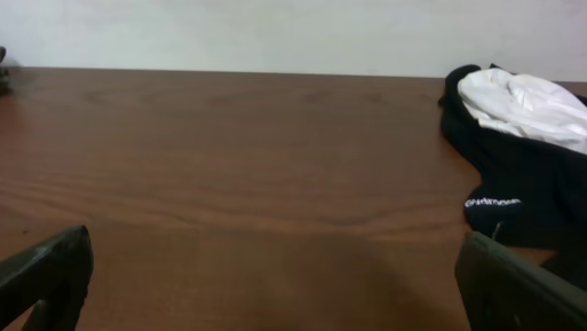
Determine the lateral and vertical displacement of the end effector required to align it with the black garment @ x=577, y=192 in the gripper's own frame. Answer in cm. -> 26 cm to the right, then 11 cm down
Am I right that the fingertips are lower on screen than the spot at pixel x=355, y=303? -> no
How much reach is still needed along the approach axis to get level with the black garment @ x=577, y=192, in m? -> 0.19 m
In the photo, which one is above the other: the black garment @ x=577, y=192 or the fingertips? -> the black garment @ x=577, y=192
